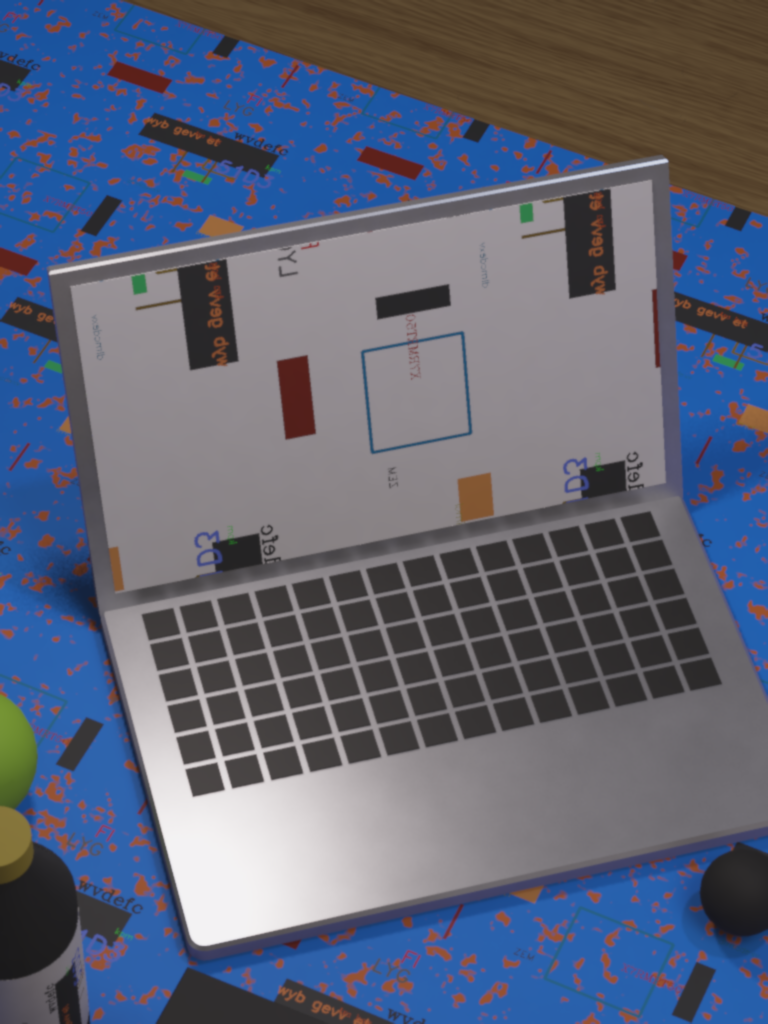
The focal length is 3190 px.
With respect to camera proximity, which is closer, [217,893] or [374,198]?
[217,893]

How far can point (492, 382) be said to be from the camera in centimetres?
156.3

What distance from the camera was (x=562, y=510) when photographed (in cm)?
160.8

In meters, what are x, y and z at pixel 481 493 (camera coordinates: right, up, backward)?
(0.049, 0.009, -1.591)

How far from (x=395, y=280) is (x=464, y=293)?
3.6 cm

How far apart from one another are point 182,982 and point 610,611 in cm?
32.9

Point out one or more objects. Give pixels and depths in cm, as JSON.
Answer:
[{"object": "ball", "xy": [737, 892], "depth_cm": 144.3}]

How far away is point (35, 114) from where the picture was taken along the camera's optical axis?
180.6 centimetres

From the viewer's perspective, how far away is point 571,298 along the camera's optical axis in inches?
61.12

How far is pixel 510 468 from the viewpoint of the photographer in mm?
1588

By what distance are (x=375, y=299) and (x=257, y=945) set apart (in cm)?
31.2

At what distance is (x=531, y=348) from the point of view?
1560mm

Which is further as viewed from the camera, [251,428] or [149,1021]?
[251,428]

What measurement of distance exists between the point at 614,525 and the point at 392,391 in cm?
14.1

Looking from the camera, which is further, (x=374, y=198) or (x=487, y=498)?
(x=374, y=198)

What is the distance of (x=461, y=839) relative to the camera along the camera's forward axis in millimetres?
1488

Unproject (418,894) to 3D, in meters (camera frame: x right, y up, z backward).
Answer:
(0.016, -0.176, -1.468)

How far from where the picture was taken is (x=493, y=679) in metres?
1.545
